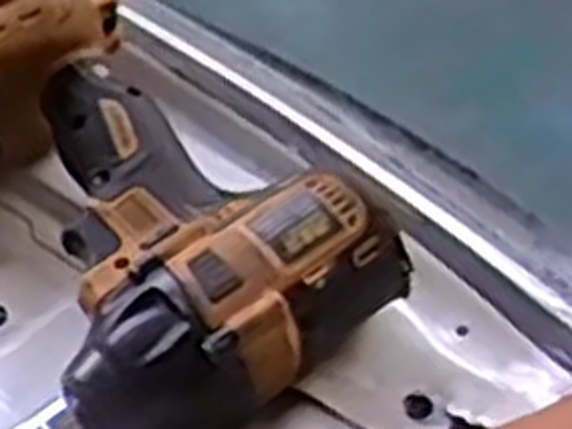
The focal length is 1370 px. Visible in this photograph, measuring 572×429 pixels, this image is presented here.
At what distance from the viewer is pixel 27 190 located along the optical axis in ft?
1.840

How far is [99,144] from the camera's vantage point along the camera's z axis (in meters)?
0.511

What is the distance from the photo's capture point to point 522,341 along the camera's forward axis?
0.506m

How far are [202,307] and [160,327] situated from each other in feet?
0.050

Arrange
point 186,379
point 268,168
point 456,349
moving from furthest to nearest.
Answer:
point 268,168 > point 456,349 > point 186,379

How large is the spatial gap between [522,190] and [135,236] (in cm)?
217.8

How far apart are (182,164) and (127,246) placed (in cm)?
4.5

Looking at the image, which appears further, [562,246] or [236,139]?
[562,246]

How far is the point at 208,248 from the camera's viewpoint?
0.460 metres

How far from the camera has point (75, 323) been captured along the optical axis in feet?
1.624

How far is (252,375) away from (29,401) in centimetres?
8.5

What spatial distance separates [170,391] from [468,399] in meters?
0.107

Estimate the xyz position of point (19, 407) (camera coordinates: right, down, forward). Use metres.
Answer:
(-0.093, 0.068, 0.476)

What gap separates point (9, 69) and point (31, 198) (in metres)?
0.059

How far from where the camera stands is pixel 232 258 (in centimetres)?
45.7

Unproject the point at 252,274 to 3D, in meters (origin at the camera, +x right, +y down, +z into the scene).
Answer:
(-0.011, 0.020, 0.453)

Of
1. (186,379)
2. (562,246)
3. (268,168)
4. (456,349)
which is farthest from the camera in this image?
(562,246)

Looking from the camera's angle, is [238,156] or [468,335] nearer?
[468,335]

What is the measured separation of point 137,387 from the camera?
441mm

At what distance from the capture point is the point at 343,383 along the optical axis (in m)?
0.487

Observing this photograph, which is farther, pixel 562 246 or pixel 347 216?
pixel 562 246

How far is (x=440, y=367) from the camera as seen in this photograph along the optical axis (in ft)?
1.616

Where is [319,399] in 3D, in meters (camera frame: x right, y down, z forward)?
(0.012, 0.065, 0.482)
